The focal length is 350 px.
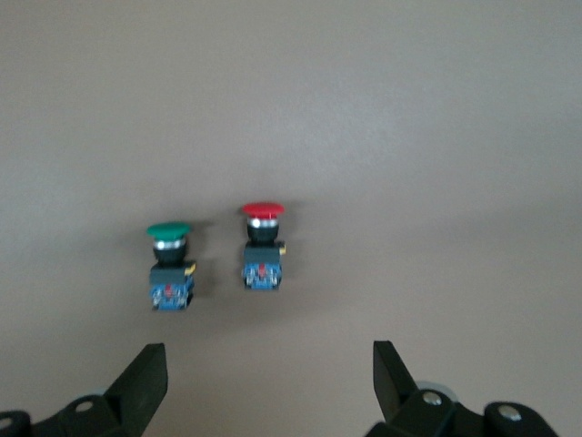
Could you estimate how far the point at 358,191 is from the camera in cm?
34.6

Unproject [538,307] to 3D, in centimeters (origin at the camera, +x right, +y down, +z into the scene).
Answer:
(26.0, 9.2, 36.9)

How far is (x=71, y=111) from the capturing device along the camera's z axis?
1.064ft

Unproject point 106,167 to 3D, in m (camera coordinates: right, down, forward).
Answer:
(-0.177, -0.049, 0.333)

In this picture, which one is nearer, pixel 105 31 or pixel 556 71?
pixel 105 31

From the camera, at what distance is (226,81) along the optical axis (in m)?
0.326

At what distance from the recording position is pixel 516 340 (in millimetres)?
373

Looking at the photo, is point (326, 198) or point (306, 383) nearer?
point (326, 198)

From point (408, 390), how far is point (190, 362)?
30.3cm

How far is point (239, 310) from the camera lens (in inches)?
14.09

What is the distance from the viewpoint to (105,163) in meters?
0.332

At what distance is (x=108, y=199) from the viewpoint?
0.337 m

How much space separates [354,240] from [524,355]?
0.227m

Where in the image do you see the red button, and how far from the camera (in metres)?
(261, 245), 0.330 metres

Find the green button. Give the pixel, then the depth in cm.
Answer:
(170, 263), 32.8 cm

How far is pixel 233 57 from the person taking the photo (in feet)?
1.059

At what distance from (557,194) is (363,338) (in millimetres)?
246

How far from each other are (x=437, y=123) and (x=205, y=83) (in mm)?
224
